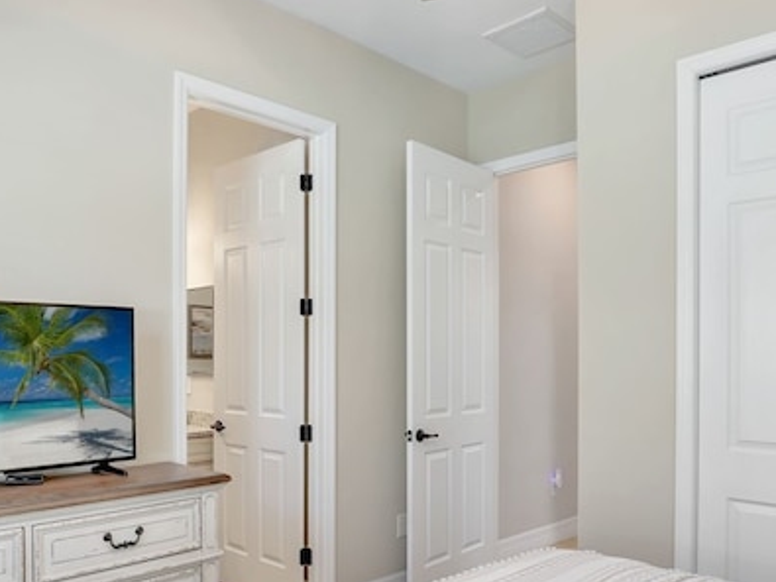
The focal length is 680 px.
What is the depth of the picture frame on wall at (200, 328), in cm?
437.9
